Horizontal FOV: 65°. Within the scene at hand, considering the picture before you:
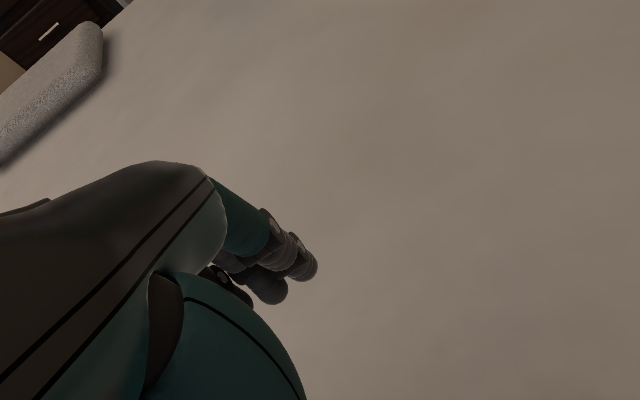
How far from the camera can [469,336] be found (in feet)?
0.999

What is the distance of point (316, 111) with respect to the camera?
531 mm

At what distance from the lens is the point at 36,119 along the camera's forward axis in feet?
3.298

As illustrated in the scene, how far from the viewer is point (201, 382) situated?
0.276ft

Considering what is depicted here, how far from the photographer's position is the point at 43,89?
997mm

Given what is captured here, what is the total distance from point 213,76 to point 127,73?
314 mm

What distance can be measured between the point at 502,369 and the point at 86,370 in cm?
26.7

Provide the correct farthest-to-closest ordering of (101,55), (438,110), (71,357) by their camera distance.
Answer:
(101,55)
(438,110)
(71,357)

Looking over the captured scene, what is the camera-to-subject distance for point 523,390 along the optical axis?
27.1 centimetres

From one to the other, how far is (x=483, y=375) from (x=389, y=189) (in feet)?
0.549

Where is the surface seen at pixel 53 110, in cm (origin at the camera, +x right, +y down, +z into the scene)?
(-53.0, -17.8, 100.6)

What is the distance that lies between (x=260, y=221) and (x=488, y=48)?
347 millimetres

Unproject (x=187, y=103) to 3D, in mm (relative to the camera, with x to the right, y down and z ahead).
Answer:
(-190, -138, 725)

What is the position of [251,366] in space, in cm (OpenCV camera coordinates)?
(-1.2, 3.0, 9.0)

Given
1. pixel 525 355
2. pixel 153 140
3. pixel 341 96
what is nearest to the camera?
pixel 525 355

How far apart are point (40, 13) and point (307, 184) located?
10.492 feet

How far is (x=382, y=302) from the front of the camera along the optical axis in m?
0.352

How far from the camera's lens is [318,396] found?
0.338 m

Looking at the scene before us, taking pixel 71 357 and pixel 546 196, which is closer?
pixel 71 357

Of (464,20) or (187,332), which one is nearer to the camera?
(187,332)

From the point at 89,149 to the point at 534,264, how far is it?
74.7cm

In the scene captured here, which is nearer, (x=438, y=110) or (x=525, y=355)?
(x=525, y=355)

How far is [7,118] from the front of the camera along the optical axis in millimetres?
1017
